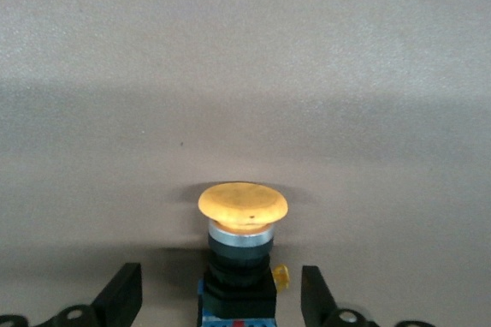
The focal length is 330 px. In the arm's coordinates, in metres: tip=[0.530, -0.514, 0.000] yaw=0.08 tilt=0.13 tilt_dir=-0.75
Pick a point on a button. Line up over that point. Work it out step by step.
Button: pixel (239, 272)
Spot straight below the gripper: (221, 289)
Gap right in the image ~ 0.008 m
Gap up in the image ~ 0.019 m
Image right, in the arm's axes = (cos(yaw), sin(yaw)) = (cos(0.08), sin(0.08)) = (0.997, 0.080)
Image up, in the arm's axes = (-sin(yaw), cos(yaw)) = (-0.080, 0.997)
Move = gap right * image right + gap up * image up = 0.008 * (0.997, 0.080) + 0.019 * (-0.080, 0.997) = (0.006, 0.020) m
New position = tip + move = (0.530, -0.514) + (0.006, 0.020) = (0.536, -0.494) m
Length of the move = sqrt(0.006**2 + 0.020**2) = 0.021 m
Lined up to begin with (within 0.02 m)? 0.021 >= 0.02, so no
